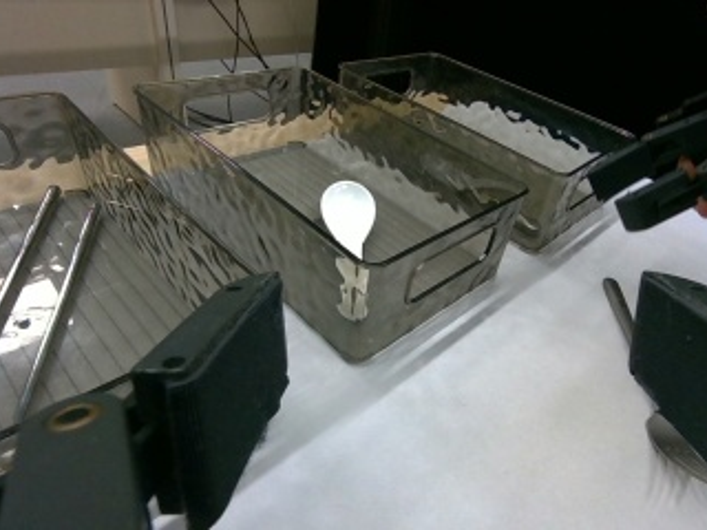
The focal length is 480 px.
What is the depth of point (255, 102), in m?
0.430
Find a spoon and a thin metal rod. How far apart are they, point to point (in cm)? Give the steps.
Spoon: at (347, 204), depth ~ 37.3 cm
Thin metal rod: at (7, 292), depth ~ 26.7 cm
Offset across the image ~ 18.7 cm
Depth offset = 37.3 - 26.7 = 10.6 cm
Total distance = sqrt(offset across the image**2 + depth offset**2) = sqrt(18.7**2 + 10.6**2) = 21.5 cm
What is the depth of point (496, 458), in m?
0.247
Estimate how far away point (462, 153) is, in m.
0.356
